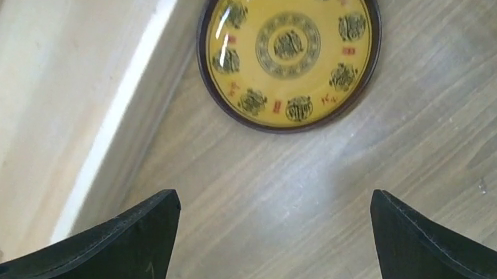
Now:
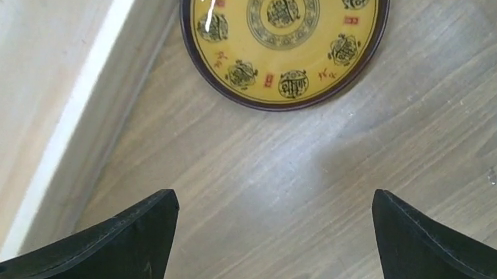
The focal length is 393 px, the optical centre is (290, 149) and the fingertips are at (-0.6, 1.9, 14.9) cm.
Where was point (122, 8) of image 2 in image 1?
[147, 48]
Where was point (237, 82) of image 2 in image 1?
[249, 108]
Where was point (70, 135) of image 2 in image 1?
[100, 162]
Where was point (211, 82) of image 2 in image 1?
[225, 109]
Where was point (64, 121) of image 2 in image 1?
[95, 149]
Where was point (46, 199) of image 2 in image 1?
[78, 220]
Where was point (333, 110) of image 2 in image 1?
[336, 131]
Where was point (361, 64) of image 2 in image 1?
[359, 89]
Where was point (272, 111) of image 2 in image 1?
[281, 134]
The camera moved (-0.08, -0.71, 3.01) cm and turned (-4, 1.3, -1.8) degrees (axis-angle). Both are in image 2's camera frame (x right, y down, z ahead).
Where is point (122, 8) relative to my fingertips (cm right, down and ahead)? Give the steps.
In image 1: (147, 48)
Lens distortion: small, but there's too little parallax to triangulate reliably
Depth by eye ≈ 26.1 cm
Right of the camera ≈ -11.3 cm
Down from the camera ≈ -9.5 cm
Offset = (right, down, depth) - fingertips = (-11.3, -9.5, 26.1) - (-0.6, 1.9, 14.9) = (-10.7, -11.4, 11.2) cm
Would closing now pinch that exact spot? no
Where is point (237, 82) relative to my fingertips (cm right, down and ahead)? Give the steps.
In image 1: (249, 108)
Lens distortion: small
Corrected for the turn = (249, 108) rotated by (4, -1.3, 1.8) degrees = (241, 78)
Parallax in x = 241 - 237 = 4 px, too small to triangulate
Depth by eye ≈ 29.0 cm
Right of the camera = (x - centre x) * depth / focal length = (237 - 290) * 29.0 / 393 = -3.9 cm
Down from the camera = (y - centre y) * depth / focal length = (82 - 149) * 29.0 / 393 = -4.9 cm
Offset = (right, down, depth) - fingertips = (-3.9, -4.9, 29.0) - (-0.6, 1.9, 14.9) = (-3.3, -6.8, 14.1) cm
Would closing now pinch that exact spot? no
